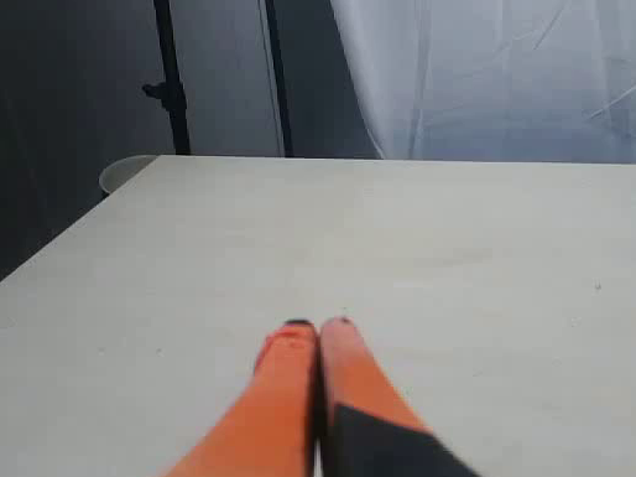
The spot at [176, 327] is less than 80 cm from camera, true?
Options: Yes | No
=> Yes
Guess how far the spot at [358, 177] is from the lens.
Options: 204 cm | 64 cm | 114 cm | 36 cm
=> 64 cm
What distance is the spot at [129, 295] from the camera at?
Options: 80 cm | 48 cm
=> 48 cm
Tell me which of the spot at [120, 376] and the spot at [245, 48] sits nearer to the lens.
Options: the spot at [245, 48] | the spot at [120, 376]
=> the spot at [120, 376]
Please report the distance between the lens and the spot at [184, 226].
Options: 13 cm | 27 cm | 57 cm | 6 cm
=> 57 cm
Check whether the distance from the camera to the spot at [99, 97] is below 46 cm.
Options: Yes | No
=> No
